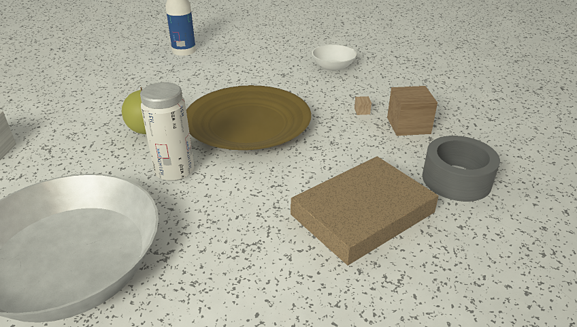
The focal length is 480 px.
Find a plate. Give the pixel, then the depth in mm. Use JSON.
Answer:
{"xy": [248, 117], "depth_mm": 894}

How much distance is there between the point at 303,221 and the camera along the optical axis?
0.657 meters

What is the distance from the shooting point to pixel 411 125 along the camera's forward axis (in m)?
0.840

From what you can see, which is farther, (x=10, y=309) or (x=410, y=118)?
(x=410, y=118)

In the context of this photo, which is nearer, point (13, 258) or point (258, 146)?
point (13, 258)

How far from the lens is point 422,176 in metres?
0.749

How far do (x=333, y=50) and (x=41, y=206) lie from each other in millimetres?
701

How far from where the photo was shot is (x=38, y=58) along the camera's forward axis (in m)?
1.122

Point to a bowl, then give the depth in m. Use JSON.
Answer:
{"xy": [333, 56], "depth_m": 1.105}

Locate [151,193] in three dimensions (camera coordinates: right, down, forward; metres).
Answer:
(-0.205, 0.045, 0.721)

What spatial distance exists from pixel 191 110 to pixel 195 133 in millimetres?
83

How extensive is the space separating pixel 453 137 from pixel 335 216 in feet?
0.848

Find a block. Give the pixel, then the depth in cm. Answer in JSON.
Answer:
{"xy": [411, 110], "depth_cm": 82.2}

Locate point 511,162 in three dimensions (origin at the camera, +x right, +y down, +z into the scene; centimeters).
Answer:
(36.3, -0.2, 78.5)

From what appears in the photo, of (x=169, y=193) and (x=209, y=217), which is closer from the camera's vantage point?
(x=209, y=217)

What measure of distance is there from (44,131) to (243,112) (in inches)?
14.09

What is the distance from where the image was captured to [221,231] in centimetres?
65.5

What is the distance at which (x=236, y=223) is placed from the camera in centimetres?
66.8

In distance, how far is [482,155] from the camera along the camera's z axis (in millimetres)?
736

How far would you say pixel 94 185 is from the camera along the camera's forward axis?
685 mm
